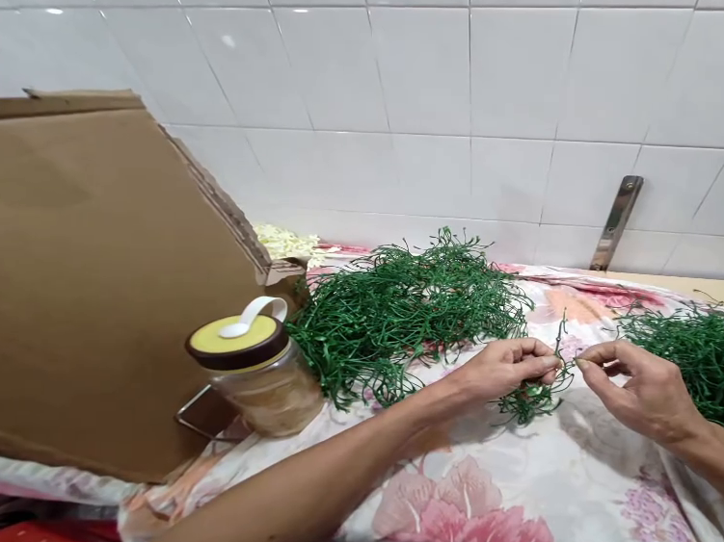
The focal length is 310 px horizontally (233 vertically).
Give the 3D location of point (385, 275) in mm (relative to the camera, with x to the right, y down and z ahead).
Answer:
(38, 8, 517)

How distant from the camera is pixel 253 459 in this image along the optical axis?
375mm

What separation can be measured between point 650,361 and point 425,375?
0.286 m

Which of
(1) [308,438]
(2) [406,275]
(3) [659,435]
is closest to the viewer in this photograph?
(3) [659,435]

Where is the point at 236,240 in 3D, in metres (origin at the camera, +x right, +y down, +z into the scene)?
(-0.124, -0.042, 0.438)

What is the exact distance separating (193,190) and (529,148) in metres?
0.480

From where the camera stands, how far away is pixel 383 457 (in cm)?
27.7

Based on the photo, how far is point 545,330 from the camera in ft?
1.401

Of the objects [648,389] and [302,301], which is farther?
[302,301]

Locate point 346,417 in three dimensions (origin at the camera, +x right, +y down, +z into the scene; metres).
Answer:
(-0.018, 0.231, 0.390)

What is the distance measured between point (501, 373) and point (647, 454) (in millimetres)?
207

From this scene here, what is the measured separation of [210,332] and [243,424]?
19.4 cm

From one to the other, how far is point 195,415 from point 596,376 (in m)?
0.410

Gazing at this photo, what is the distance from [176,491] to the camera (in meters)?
0.370

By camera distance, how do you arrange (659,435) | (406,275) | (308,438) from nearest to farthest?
(659,435)
(308,438)
(406,275)

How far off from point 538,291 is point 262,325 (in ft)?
1.471

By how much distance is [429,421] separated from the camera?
27.4 centimetres

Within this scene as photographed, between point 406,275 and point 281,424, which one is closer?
point 281,424

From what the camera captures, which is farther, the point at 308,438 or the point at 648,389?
the point at 308,438

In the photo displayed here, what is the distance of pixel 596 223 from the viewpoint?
521mm

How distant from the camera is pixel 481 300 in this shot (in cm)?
44.3

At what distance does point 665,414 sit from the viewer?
0.179 m

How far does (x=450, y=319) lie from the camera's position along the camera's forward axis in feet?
1.421
